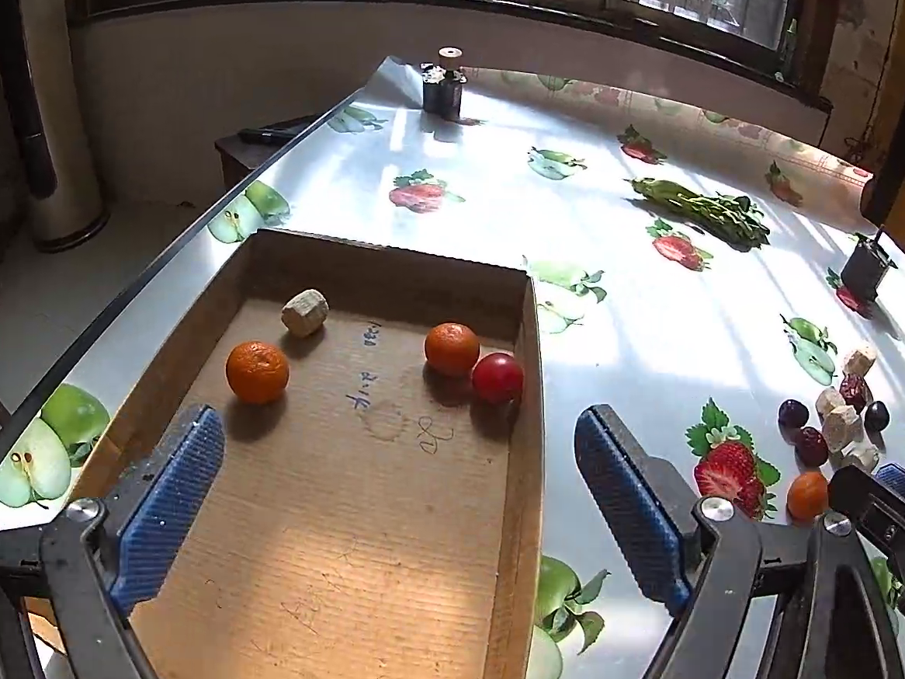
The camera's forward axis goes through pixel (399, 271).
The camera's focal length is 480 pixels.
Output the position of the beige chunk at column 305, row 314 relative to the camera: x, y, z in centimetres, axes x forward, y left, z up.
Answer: (29.5, 5.9, -2.5)
